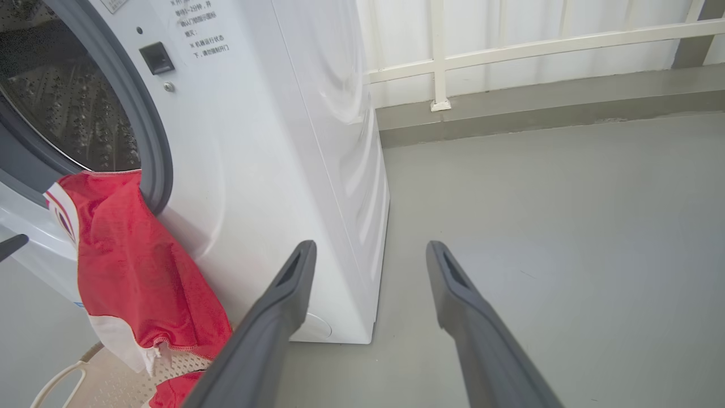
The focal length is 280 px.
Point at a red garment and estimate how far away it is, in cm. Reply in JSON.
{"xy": [152, 305], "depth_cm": 31.5}
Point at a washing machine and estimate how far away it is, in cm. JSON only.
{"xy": [205, 92], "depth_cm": 20.3}
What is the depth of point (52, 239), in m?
0.380
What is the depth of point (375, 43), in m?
0.837
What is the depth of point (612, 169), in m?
0.620
